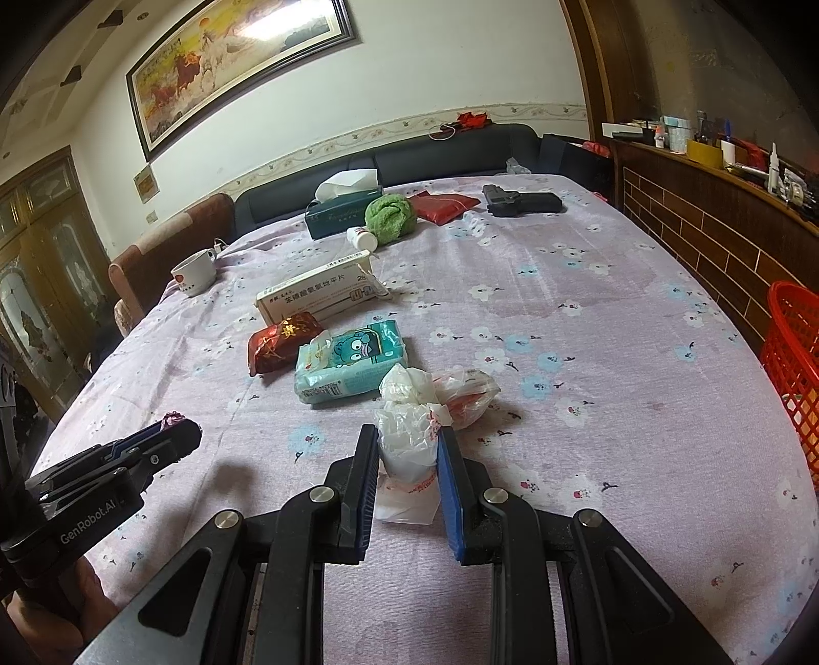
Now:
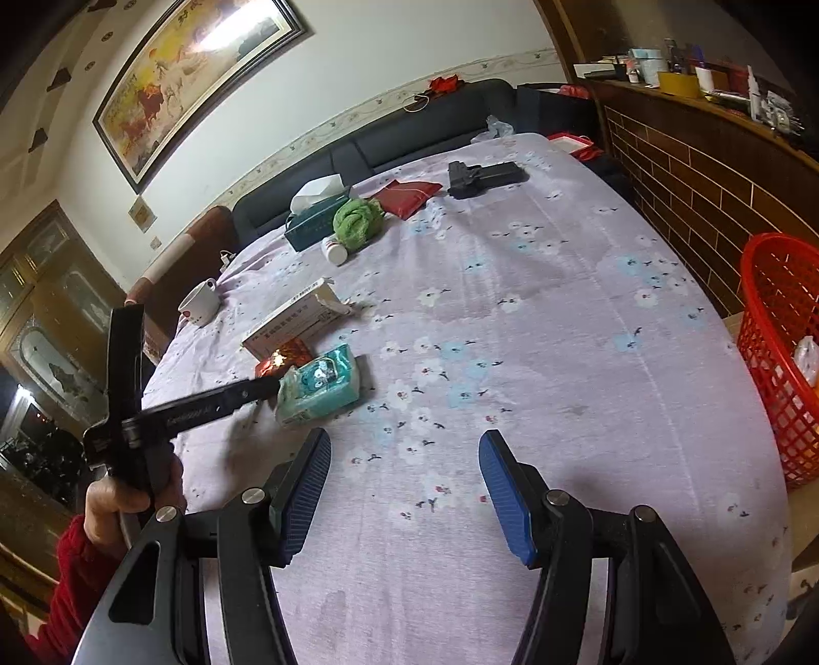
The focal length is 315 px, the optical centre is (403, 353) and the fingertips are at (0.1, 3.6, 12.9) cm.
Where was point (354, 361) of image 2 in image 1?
[402, 340]
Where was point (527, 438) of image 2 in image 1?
[615, 431]
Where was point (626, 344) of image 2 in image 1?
[684, 354]
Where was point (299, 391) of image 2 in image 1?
[330, 360]
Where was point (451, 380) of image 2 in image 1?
[521, 371]
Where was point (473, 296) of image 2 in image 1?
[531, 297]
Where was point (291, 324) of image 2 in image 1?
[319, 293]
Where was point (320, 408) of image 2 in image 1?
[357, 383]
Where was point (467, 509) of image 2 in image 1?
[561, 507]
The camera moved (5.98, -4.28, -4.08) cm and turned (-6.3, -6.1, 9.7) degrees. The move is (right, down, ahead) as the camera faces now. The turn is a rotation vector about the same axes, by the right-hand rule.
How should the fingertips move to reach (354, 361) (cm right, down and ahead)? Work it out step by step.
In image 1: (402, 340)
Lens distortion: small
Corrected for the turn = (402, 340) rotated by (6.3, 6.1, -9.7) degrees = (431, 302)
Parallax in x = 431 - 354 = 77 px
Pixels from centre = 431 - 403 = 28 px
Depth = (focal length * move right - pixels from centre * move ahead) / parallax = (315 * 5.98 - 28 * (-4.08)) / 77 = (1883.7 - (-114.24)) / 77 = 1997.94 / 77 = 25.9 cm
Right of the camera = (x - centre x) * depth / focal length = (354 - 403) * 25.9 / 315 = -4.0 cm
Down from the camera = (y - centre y) * depth / focal length = (361 - 353) * 25.9 / 315 = 0.7 cm
Offset = (right, down, depth) - fingertips = (-4.0, 0.7, 25.9) - (0.1, 3.6, 12.9) = (-4.1, -2.9, 13.0) cm
If I closed now, would that point be between the fingertips? no
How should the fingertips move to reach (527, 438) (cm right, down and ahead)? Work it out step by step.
In image 1: (615, 431)
Lens distortion: too large to triangulate
Depth by eye ~ 16.8 cm
Right of the camera ~ 7.2 cm
Down from the camera ~ 4.9 cm
Offset = (right, down, depth) - fingertips = (7.2, 4.9, 16.8) - (0.1, 3.6, 12.9) = (7.1, 1.3, 3.9) cm
If I closed now, would that point be between the fingertips? no
